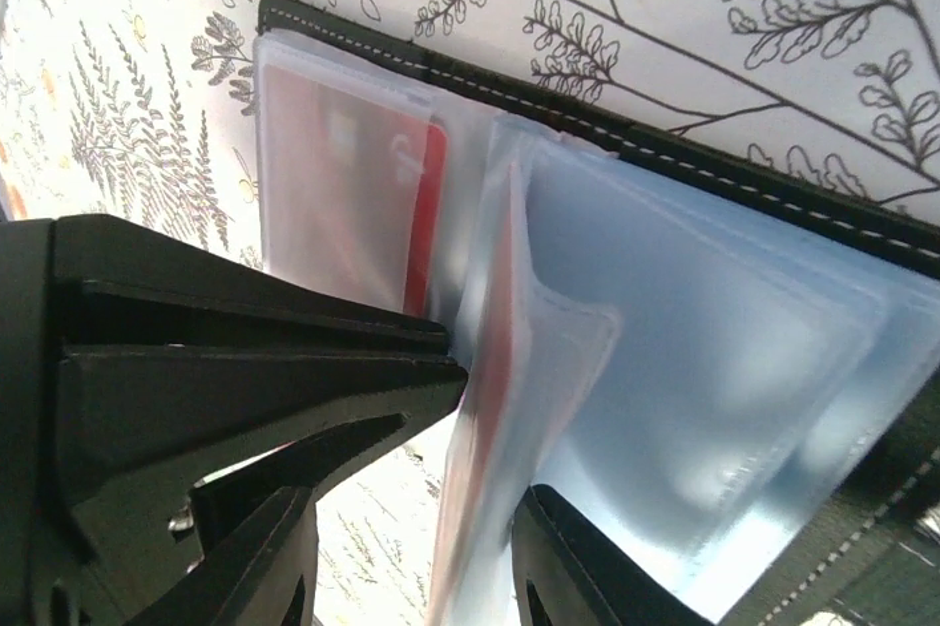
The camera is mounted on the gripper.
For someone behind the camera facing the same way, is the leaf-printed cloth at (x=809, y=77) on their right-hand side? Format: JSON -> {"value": "yes"}
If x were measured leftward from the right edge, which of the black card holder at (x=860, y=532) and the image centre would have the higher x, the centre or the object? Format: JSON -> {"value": "the centre"}
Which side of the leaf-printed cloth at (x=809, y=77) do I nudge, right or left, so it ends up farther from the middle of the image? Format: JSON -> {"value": "left"}
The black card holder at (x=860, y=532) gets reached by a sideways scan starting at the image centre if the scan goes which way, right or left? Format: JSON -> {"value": "right"}
